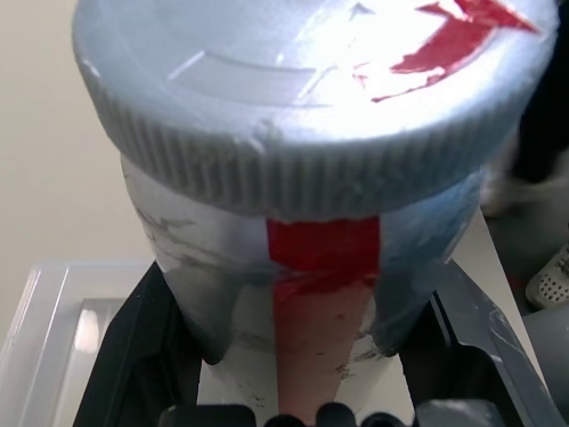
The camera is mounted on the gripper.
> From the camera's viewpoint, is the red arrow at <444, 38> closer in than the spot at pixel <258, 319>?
Yes.
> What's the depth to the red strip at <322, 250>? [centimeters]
About 5.5 centimeters.
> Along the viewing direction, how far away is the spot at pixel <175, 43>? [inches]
About 2.0 inches.
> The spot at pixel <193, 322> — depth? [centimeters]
About 8.4 centimeters.
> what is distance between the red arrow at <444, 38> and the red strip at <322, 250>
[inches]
About 1.1 inches.
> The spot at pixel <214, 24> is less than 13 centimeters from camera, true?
Yes.
